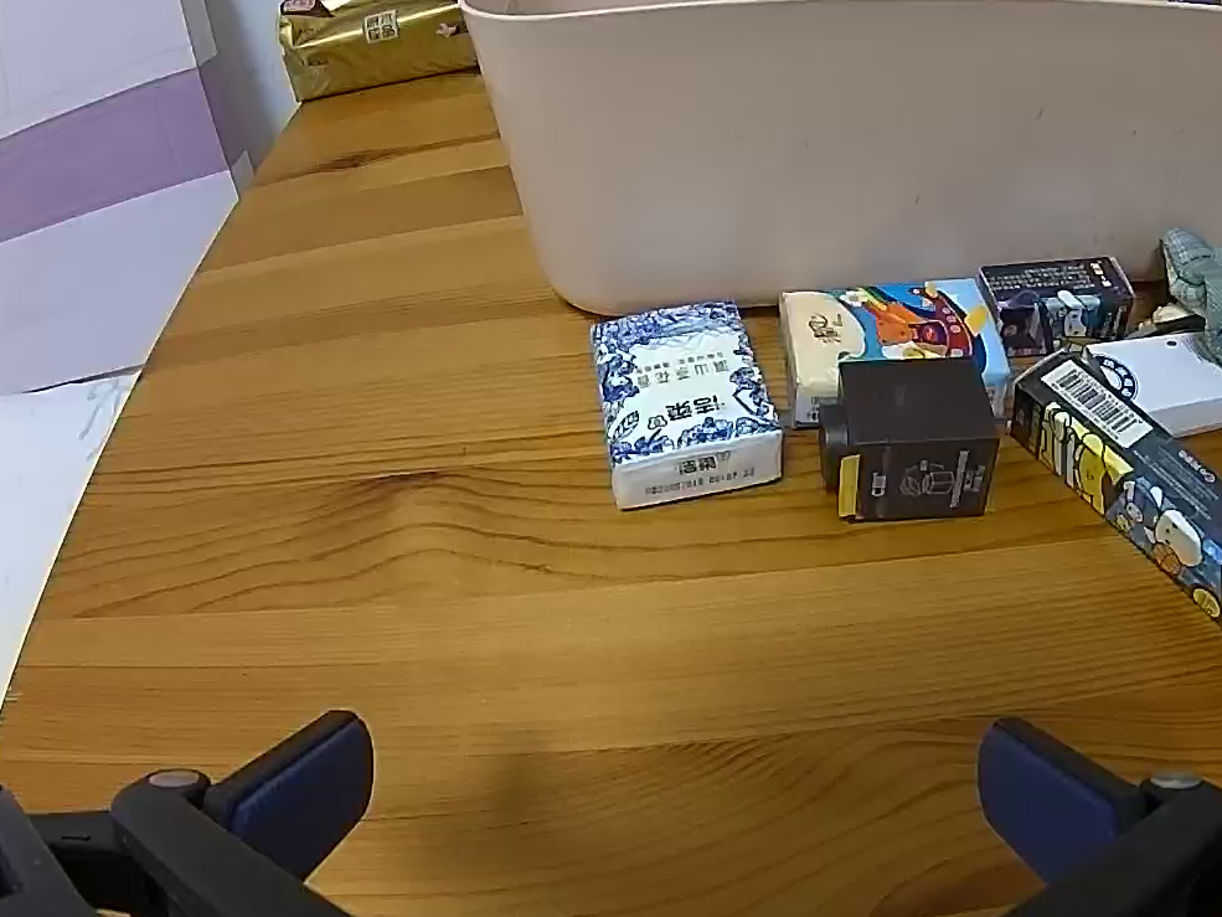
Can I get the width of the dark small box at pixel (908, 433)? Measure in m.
Just about 0.05 meters.
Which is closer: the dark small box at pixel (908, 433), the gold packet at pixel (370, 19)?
The dark small box is closer.
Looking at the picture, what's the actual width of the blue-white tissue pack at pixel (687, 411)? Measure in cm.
That'd be about 5 centimeters.
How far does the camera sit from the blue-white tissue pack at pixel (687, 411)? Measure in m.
The depth is 0.26 meters.
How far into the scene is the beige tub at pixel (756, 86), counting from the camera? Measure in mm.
Depth: 236 millimeters.
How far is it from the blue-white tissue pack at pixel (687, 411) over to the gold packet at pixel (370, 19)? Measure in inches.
It comes to 15 inches.
